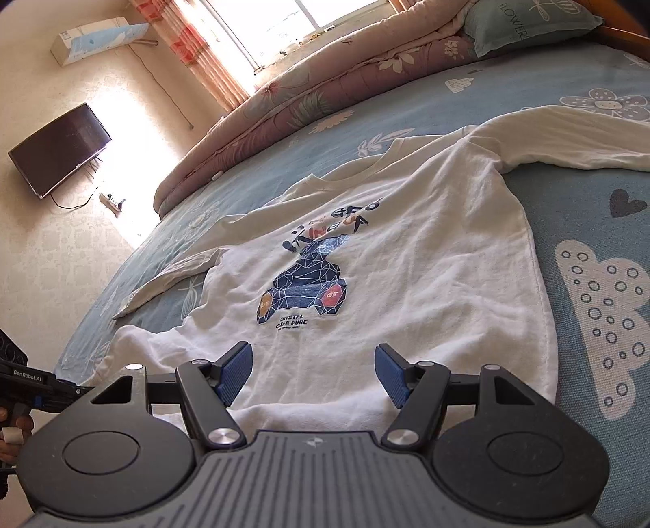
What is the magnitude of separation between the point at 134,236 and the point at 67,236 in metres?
0.51

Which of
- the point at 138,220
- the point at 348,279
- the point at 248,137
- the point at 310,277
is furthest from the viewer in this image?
the point at 138,220

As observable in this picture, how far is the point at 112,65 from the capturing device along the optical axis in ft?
5.48

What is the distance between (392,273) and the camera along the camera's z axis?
248mm

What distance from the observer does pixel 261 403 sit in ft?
0.75

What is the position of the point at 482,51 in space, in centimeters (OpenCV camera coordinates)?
(42.5, -57.9, 51.4)

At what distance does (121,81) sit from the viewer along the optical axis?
1.77 m

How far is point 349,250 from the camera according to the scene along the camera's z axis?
0.984 feet

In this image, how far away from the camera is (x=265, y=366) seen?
25.3cm

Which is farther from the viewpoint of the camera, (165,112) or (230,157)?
(165,112)

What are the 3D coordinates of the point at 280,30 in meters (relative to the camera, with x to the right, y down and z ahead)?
(-0.292, -2.179, 1.973)

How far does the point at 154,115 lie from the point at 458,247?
9.015 feet

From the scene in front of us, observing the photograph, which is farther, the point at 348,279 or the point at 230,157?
the point at 230,157

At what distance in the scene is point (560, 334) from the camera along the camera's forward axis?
13.6 cm

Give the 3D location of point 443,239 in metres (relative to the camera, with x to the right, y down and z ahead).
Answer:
(0.110, -0.034, 0.240)

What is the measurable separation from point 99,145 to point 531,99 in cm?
227.8

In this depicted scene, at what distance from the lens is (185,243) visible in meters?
0.74

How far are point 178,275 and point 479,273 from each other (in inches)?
19.44

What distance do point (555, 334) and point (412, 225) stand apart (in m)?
0.17

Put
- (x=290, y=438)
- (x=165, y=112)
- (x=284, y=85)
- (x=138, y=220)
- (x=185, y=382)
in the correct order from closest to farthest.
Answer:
(x=290, y=438), (x=185, y=382), (x=284, y=85), (x=138, y=220), (x=165, y=112)

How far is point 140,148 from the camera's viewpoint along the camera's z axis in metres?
1.94

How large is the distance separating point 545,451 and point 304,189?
1.512ft

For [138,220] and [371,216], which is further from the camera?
[138,220]
